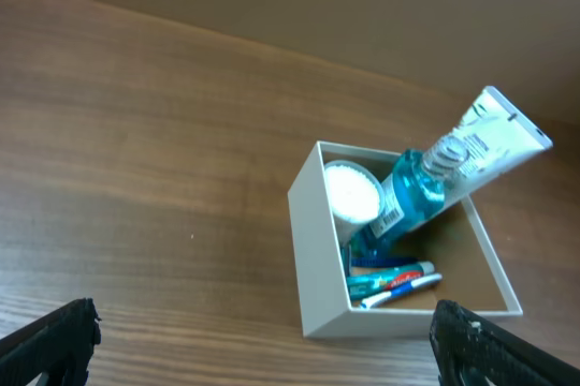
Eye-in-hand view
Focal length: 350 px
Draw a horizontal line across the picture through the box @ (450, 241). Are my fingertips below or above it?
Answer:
below
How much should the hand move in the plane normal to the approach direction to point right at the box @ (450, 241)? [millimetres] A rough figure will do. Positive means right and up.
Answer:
223, -163
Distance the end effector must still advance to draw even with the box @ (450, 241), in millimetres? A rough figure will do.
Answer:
279
